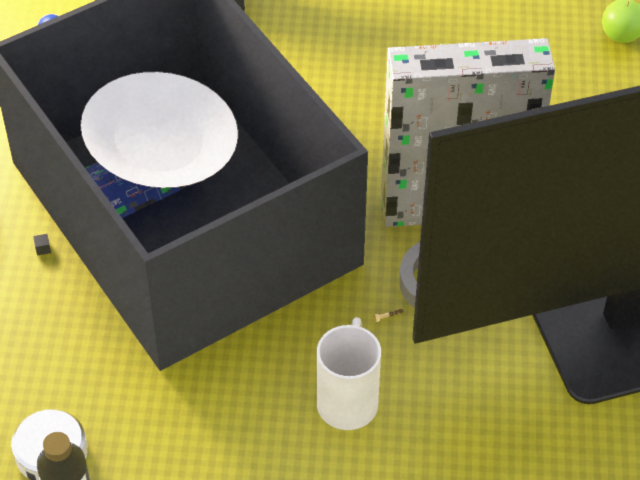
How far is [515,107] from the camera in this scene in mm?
1968

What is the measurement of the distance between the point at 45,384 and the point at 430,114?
56.9cm

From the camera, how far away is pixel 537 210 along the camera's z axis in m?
1.760

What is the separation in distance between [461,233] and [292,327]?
356 millimetres

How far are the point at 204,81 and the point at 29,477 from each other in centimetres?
65.9

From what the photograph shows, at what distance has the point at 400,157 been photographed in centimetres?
202.3

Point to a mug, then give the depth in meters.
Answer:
(348, 393), 1.877 meters

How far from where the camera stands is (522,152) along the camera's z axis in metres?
1.673

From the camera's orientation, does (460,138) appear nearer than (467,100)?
Yes

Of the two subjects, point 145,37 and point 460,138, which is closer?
point 460,138

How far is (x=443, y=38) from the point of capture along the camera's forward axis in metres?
2.344

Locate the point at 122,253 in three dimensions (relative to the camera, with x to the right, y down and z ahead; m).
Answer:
(-0.229, 0.016, 1.891)

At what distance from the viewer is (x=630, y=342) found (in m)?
2.007

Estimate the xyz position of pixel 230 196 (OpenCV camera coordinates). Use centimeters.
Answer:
(-11.8, -5.7, 215.8)

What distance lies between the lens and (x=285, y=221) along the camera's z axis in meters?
1.922

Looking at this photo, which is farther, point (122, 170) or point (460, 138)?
point (122, 170)

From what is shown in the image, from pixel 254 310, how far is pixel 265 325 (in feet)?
0.091

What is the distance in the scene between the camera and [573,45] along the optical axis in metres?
2.336

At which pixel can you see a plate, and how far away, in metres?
(159, 129), 2.072 metres
